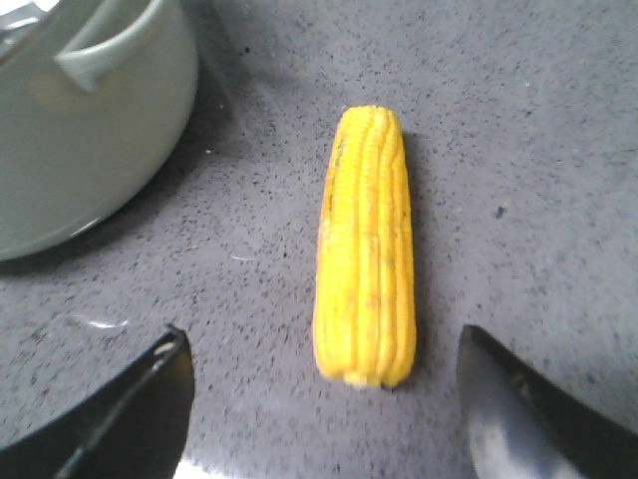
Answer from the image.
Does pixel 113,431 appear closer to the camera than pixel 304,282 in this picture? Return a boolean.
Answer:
true
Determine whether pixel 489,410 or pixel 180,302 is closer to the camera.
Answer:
pixel 489,410
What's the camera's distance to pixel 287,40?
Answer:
~14.8 inches
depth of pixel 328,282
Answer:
~9.3 inches
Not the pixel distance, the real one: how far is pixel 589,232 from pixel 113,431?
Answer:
~10.4 inches
